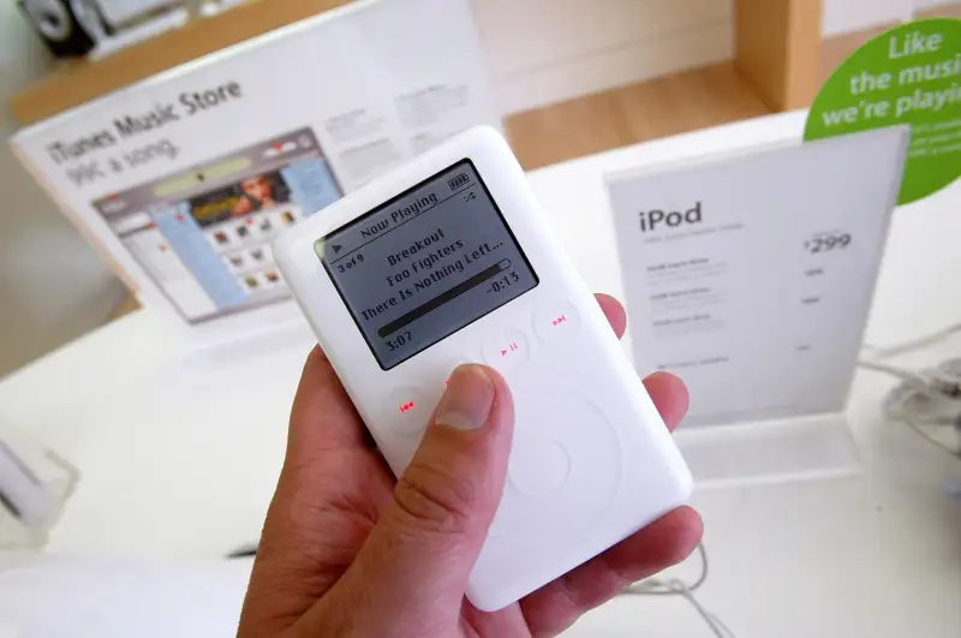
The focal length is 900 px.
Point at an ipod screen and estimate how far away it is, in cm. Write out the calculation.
Location: (427, 263)
Edges: (347, 306), (503, 220)
Span in the image = √((503 - 347)² + (306 - 220)²) = 178 px
Actual span ≈ 4.1 cm
Distance = focal length · actual span / span in the image = 900 · 4.1 / 178 = 20.7 cm
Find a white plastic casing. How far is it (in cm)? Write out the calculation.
Location: (548, 376)
Edges: (368, 185), (620, 538)
Span in the image = √((620 - 368)² + (538 - 185)²) = 434 px
Actual span ≈ 10.0 cm
Distance = focal length · actual span / span in the image = 900 · 10.0 / 434 = 20.7 cm
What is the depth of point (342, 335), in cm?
20.6
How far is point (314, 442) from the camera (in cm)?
22.3
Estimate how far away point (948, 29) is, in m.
0.191
